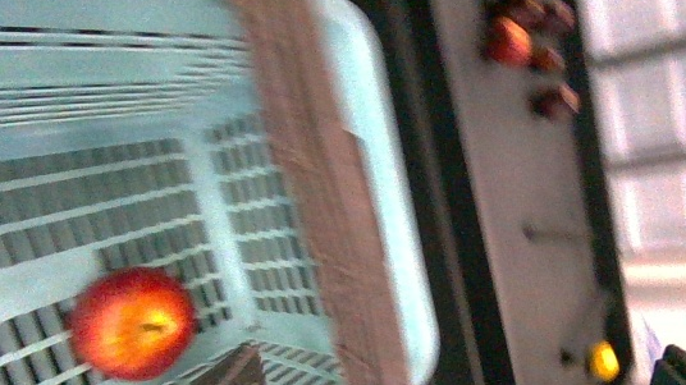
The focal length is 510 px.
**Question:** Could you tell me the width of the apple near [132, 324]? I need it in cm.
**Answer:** roughly 7.9 cm

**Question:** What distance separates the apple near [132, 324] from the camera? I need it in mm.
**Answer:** Around 353 mm.

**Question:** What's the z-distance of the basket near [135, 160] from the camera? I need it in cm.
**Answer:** Close to 40.8 cm.

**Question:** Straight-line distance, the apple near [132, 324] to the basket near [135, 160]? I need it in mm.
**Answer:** Around 139 mm.

